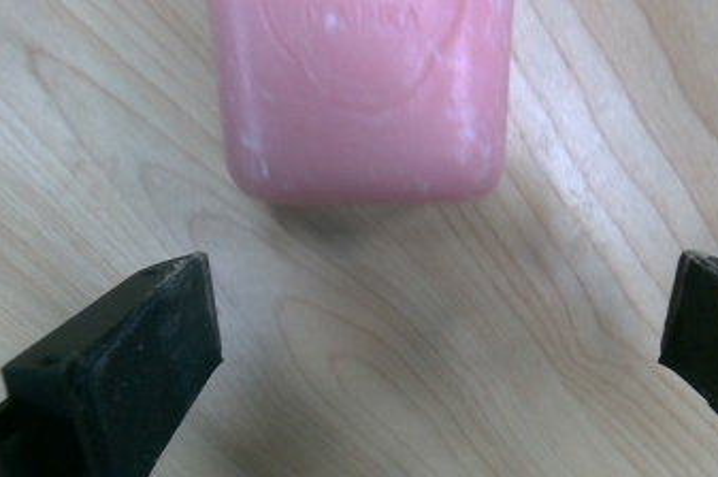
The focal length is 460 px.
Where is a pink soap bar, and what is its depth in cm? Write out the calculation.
Location: (363, 79)
Edge pixels: (222, 102), (506, 102)
Span in the image = 506 − 222 = 284 px
Actual span ≈ 4.8 cm
Depth = focal length × actual span ÷ span in the image = 460 × 4.8 ÷ 284 = 7.8 cm
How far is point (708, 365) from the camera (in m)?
0.079
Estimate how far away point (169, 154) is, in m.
0.106
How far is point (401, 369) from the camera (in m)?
0.130
